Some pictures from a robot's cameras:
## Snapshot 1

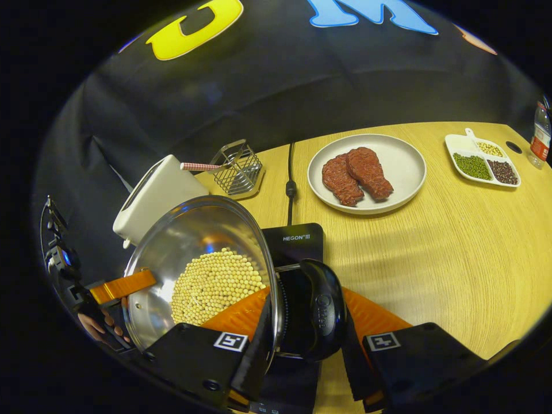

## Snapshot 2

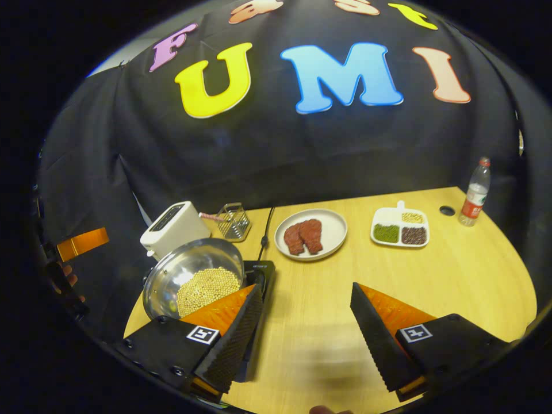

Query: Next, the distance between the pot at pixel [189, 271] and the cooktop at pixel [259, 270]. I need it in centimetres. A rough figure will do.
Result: roughly 17 centimetres
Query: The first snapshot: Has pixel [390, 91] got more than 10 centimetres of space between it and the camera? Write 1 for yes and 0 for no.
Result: 1
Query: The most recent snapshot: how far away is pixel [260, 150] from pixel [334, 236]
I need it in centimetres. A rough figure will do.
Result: Roughly 39 centimetres in a straight line.
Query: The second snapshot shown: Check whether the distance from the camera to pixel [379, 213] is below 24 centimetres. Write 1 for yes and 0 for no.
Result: 0
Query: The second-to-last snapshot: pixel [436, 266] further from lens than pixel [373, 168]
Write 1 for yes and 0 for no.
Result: 0
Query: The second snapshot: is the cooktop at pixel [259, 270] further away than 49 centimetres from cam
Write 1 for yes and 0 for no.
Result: 0
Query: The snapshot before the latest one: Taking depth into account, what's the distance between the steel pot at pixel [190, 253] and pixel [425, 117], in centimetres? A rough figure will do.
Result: 61 centimetres
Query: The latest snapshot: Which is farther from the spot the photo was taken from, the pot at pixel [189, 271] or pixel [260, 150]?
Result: Pixel [260, 150] lies farther out.
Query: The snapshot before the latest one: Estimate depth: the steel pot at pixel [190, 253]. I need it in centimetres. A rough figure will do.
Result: It's roughly 23 centimetres from the lens.
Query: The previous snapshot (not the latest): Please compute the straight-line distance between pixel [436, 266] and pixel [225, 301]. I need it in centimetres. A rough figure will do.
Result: 25 centimetres
